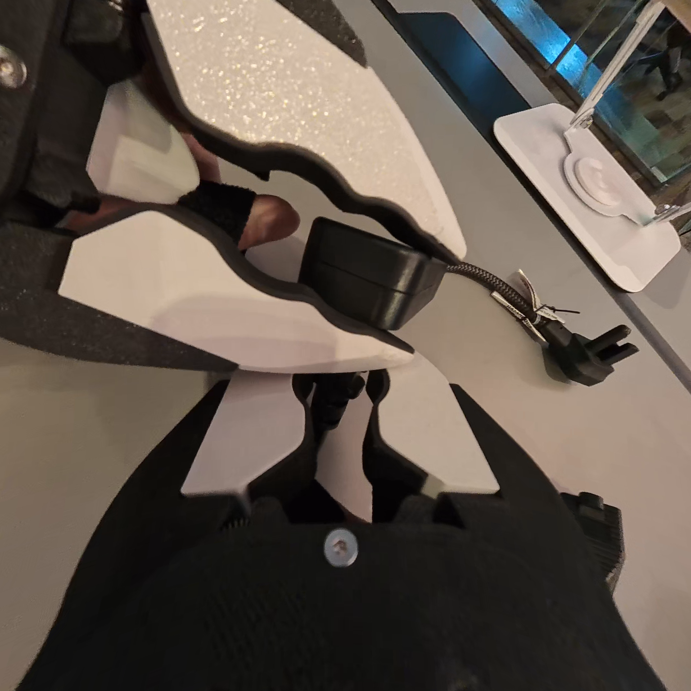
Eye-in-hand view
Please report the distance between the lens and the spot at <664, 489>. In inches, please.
8.5 in.
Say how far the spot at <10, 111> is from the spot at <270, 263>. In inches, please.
5.3 in.
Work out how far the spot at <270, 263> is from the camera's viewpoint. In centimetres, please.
18.3 cm.
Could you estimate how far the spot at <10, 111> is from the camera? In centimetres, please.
5.0 cm.
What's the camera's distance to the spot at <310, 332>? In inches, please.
3.1 in.
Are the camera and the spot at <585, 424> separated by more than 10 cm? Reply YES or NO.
YES.
